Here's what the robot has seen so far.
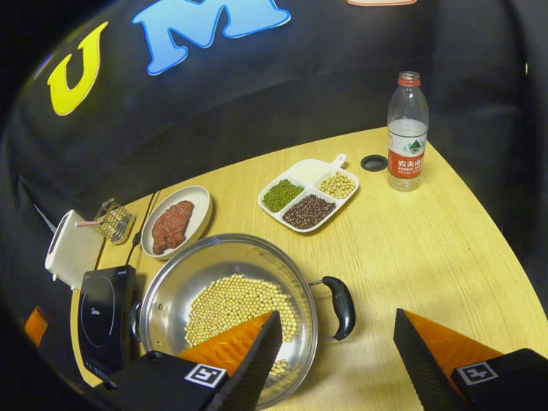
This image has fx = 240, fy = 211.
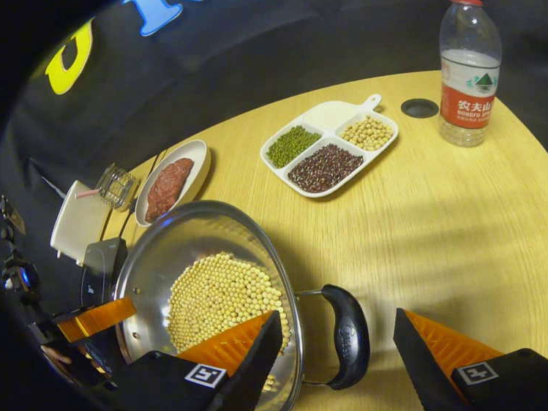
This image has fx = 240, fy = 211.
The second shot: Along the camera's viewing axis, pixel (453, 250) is 15.3 cm out.
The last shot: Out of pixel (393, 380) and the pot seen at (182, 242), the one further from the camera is the pot seen at (182, 242).
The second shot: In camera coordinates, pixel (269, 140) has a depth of 34.3 cm.
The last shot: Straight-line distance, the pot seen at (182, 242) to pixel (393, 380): 28.1 cm.
